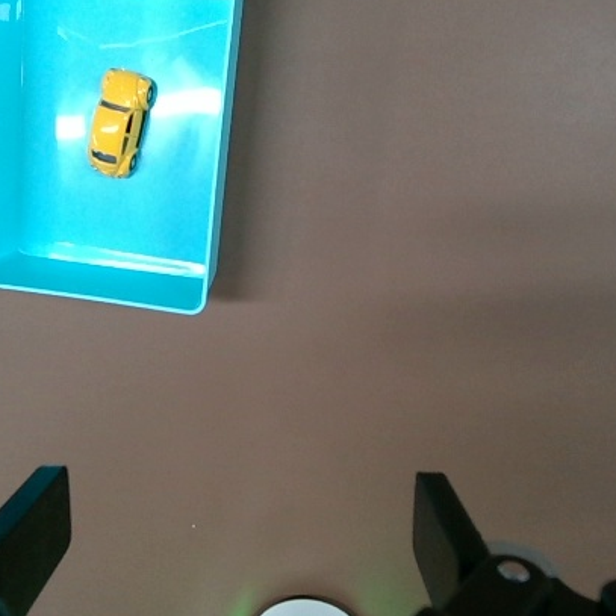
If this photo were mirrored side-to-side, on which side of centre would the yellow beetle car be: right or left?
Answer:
right
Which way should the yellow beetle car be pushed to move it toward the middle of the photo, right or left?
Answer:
right
